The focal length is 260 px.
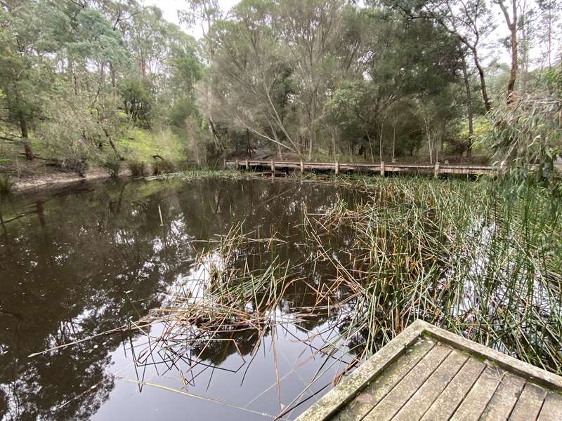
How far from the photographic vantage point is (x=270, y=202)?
25.6ft

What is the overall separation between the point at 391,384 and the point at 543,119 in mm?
2129

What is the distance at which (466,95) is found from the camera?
479 inches

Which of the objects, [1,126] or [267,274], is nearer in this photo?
[267,274]

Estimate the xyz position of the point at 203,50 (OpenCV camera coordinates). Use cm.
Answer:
(-782, -1609, 2598)

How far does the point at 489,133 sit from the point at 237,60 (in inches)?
512

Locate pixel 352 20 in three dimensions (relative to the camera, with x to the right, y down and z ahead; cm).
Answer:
(340, -906, 1230)

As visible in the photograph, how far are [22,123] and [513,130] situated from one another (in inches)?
686

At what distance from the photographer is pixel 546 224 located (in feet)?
9.50

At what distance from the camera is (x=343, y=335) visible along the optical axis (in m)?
2.11

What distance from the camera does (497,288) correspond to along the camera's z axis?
91.4 inches

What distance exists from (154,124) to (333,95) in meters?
16.0

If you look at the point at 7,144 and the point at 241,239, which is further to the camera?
the point at 7,144

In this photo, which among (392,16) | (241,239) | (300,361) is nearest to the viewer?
(300,361)

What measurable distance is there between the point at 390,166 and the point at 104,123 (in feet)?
48.1

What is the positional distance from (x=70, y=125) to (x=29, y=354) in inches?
519

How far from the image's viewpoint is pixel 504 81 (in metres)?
19.4

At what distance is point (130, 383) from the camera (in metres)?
1.90

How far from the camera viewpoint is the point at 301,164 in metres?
13.5

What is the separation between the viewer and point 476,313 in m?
1.97

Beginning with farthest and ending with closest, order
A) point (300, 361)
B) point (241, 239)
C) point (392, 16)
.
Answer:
point (392, 16) > point (241, 239) > point (300, 361)

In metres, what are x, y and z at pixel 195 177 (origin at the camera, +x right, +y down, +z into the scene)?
(-4.85, -1.90, 14.66)

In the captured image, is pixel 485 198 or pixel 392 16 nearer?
pixel 485 198
